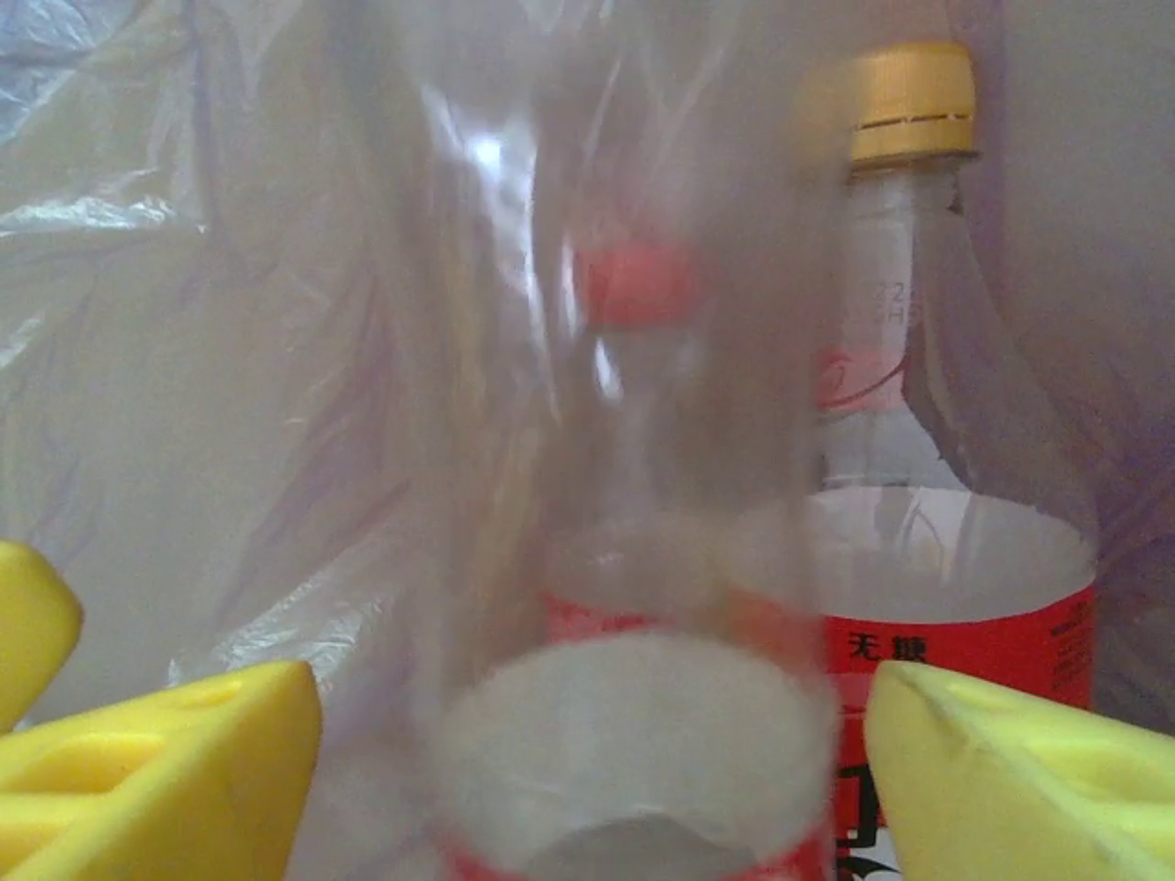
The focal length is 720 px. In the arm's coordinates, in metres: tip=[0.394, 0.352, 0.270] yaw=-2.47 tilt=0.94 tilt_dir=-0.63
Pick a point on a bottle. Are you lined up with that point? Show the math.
Bottle: pixel (951, 509)
Where the gripper would land if it went straight down: (621, 705)
Error right in the picture ≈ 0.052 m
Error up in the picture ≈ 0.033 m
Picture right, in the arm's axes = (cos(yaw), sin(yaw)) = (cos(-2.47), sin(-2.47)) = (-0.783, -0.622)
Picture up, in the arm's axes = (-sin(yaw), cos(yaw)) = (0.622, -0.783)
Move = error right × picture right + error up × picture up = 0.052 × (-0.783, -0.622) + 0.033 × (0.622, -0.783) = (-0.020, -0.058) m
Goal = tip + move = (0.394, 0.352) + (-0.020, -0.058) = (0.374, 0.294) m
Length of the move = √((-0.020)² + (-0.058)²) = 0.061 m
Lined up (within 0.02 m)? 0.061 ≥ 0.02, so no
